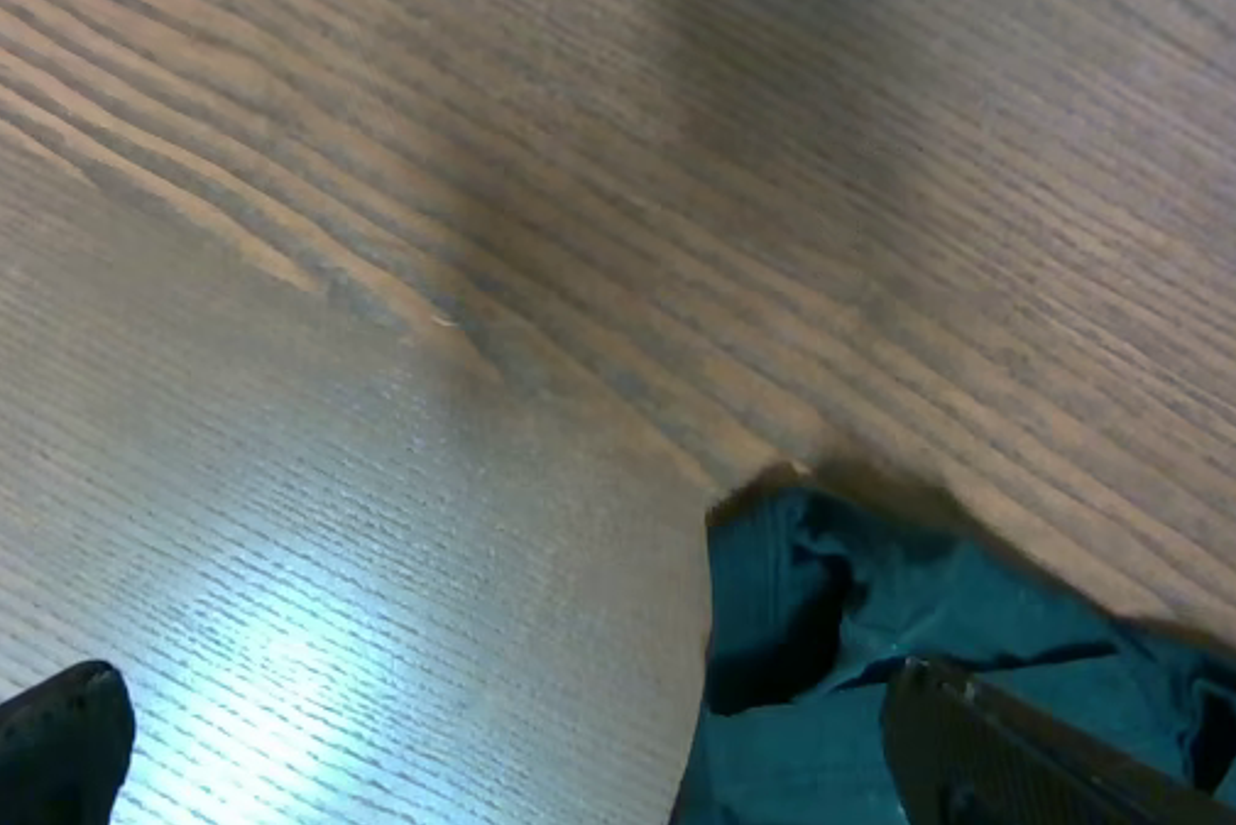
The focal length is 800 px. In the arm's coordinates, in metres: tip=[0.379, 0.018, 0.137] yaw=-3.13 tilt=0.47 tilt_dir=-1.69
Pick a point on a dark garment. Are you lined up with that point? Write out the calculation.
Dark garment: at (850, 591)
Where the gripper would land: (473, 535)
Offset right in the picture ≈ 0.107 m
Offset up in the picture ≈ -0.012 m
Picture right, in the arm's axes = (cos(yaw), sin(yaw)) = (cos(-3.13), sin(-3.13)) = (-1.000, -0.012)
Picture up, in the arm's axes = (-sin(yaw), cos(yaw)) = (0.012, -1.000)
Move = offset right · picture right + offset up · picture up = 0.107 · (-1.000, -0.012) + (-0.012) · (0.012, -1.000) = (-0.107, 0.011) m
New position = tip + move = (0.379, 0.018) + (-0.107, 0.011) = (0.272, 0.029) m
Distance to move = √((-0.107)² + 0.011²) = 0.108 m
Lined up (within 0.02 m)? 0.108 ≥ 0.02, so no
